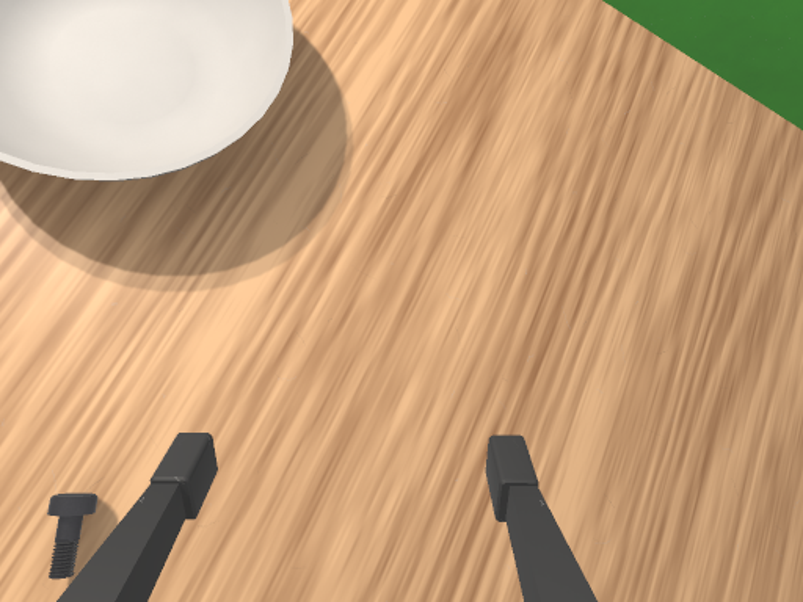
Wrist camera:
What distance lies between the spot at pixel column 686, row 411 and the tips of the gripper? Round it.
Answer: ~23 centimetres
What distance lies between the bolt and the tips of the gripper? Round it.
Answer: ~14 centimetres
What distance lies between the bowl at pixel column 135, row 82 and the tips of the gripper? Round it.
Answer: ~21 centimetres
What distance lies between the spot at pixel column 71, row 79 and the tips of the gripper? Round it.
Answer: ~22 centimetres
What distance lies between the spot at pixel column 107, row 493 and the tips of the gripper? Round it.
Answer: ~14 centimetres
